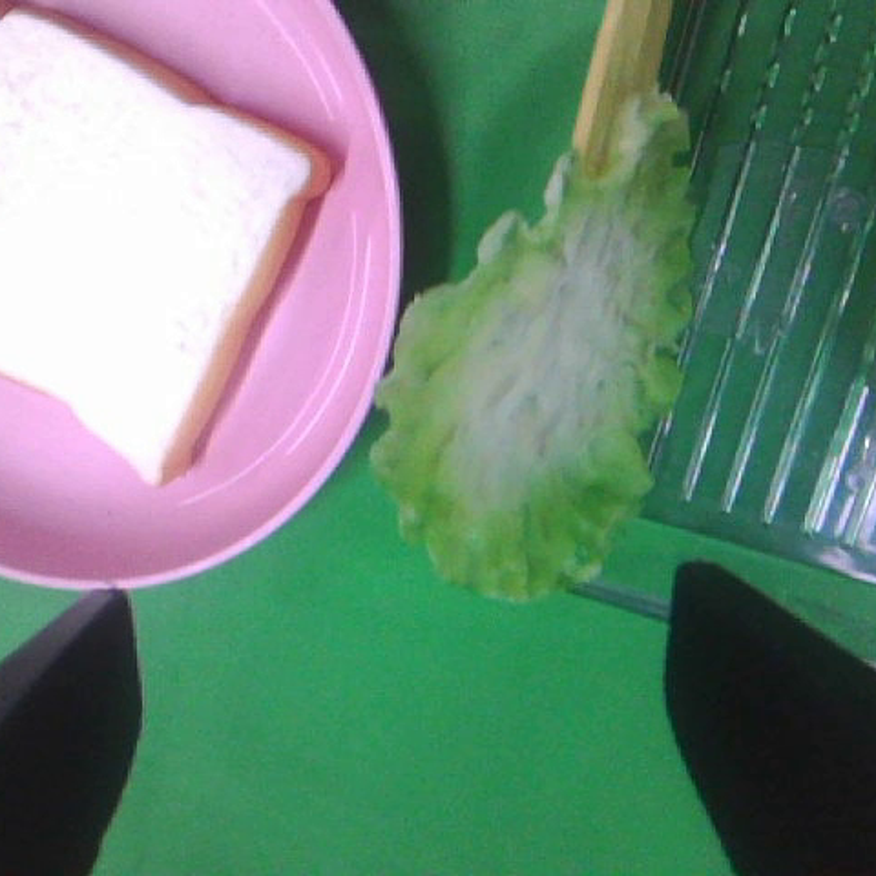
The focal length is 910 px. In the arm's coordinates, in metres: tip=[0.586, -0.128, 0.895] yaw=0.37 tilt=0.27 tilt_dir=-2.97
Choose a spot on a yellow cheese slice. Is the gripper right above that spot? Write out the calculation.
Yellow cheese slice: at (625, 66)
Where the gripper would land: (471, 448)
Offset right in the image ≈ 0.025 m
Offset up in the image ≈ 0.075 m
Image right, in the arm's axes = (cos(yaw), sin(yaw)) = (cos(0.37), sin(0.37)) = (0.932, 0.362)
Image up, in the arm's axes = (-sin(yaw), cos(yaw)) = (-0.362, 0.932)
Move = offset right * image right + offset up * image up = 0.025 * (0.932, 0.362) + 0.075 * (-0.362, 0.932) = (-0.004, 0.079) m
Goal = tip + move = (0.586, -0.128) + (-0.004, 0.079) = (0.582, -0.049) m
Distance to move = sqrt((-0.004)^2 + 0.079^2) = 0.079 m
Lined up (within 0.02 m)? 0.079 >= 0.02, so no
